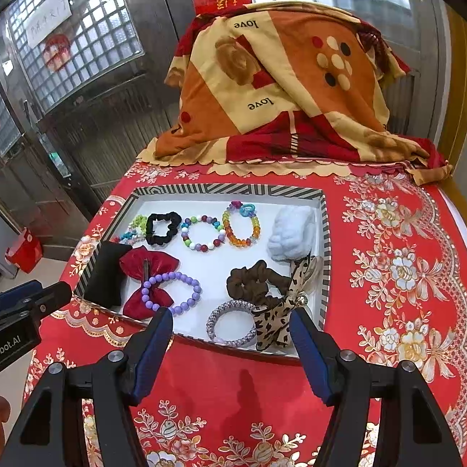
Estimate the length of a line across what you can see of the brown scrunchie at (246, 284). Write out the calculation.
Actual size ≈ 6.9 cm
Opposite edges: (230, 274), (288, 290)
Size in the image = sqrt((288 - 230)^2 + (290 - 274)^2) = 60 px
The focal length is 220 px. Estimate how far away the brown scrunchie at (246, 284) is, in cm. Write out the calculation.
Distance = focal length * actual size / size in the image = 220 * 6.9 / 60 = 25.3 cm
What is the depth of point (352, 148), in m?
0.360
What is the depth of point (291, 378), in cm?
19.6
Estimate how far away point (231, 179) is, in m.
0.393
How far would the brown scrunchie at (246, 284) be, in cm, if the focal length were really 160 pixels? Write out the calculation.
Distance = focal length * actual size / size in the image = 160 * 6.9 / 60 = 18.4 cm
